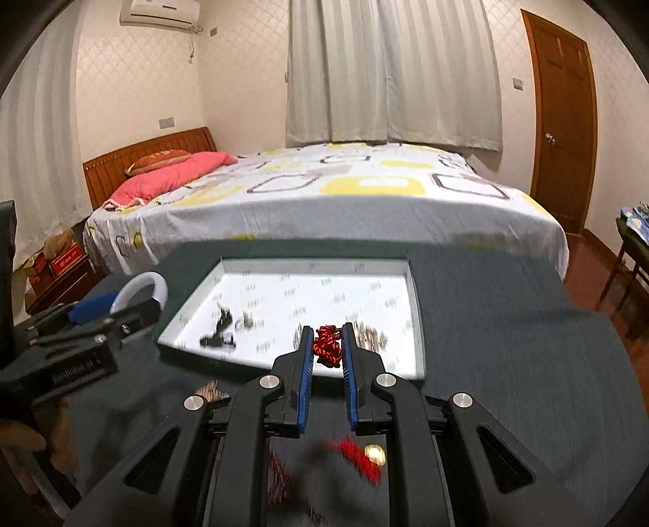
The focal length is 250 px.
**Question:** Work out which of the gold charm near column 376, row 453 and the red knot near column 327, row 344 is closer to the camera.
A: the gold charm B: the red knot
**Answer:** B

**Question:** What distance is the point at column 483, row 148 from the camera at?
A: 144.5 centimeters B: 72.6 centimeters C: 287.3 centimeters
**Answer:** A

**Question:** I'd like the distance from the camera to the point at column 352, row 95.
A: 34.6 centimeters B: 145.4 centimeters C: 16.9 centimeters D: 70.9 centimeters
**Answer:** B

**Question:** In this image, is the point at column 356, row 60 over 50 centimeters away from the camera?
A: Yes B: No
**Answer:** A

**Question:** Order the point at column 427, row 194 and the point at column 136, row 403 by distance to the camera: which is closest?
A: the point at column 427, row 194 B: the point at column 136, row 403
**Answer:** B

